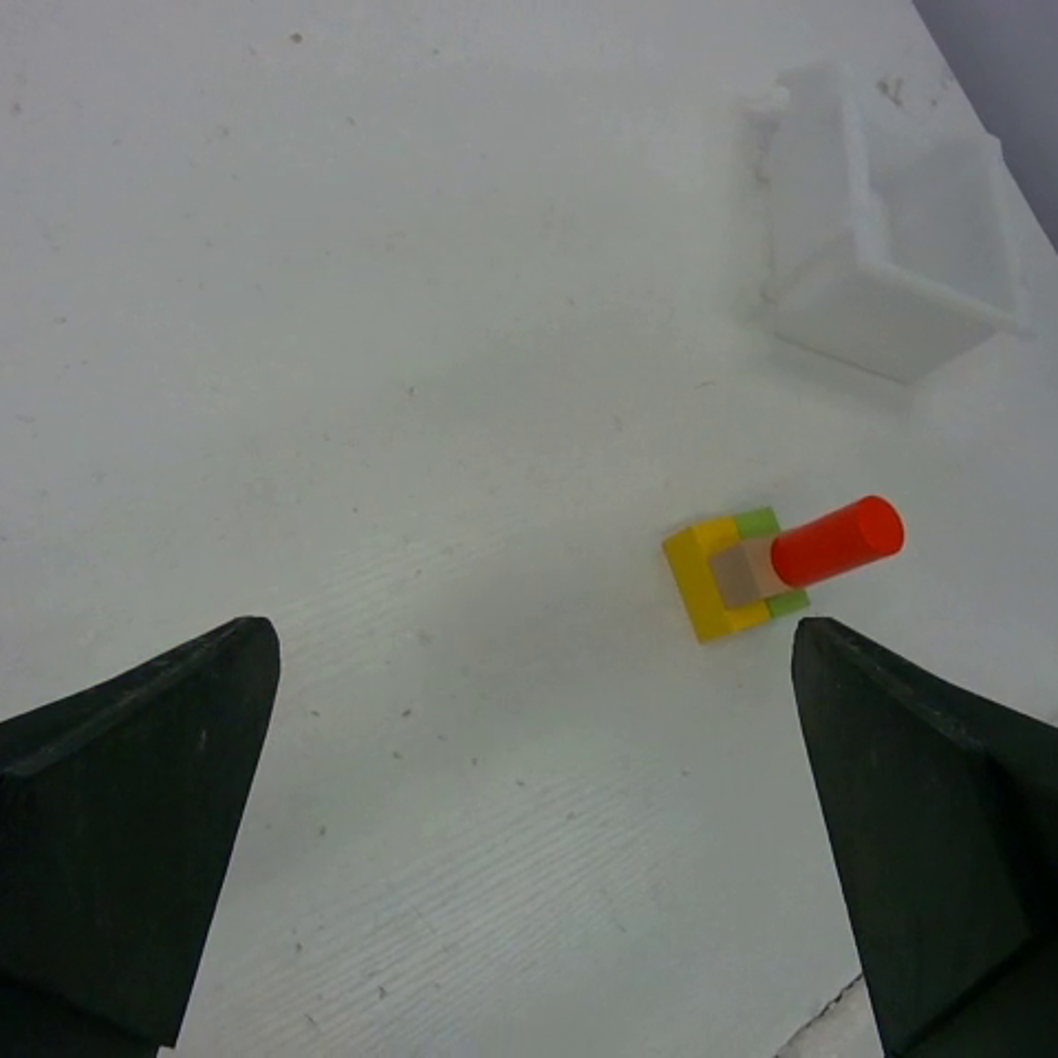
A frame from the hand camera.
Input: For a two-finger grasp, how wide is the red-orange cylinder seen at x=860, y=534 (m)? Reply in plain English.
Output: From the image, the width of the red-orange cylinder seen at x=860, y=534 is estimated at 0.022 meters.
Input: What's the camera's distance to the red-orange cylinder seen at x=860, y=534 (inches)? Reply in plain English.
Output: The camera is separated from the red-orange cylinder seen at x=860, y=534 by 12.5 inches.
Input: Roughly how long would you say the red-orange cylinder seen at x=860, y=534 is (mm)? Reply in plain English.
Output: The object referred to as the red-orange cylinder seen at x=860, y=534 is roughly 54 millimeters long.
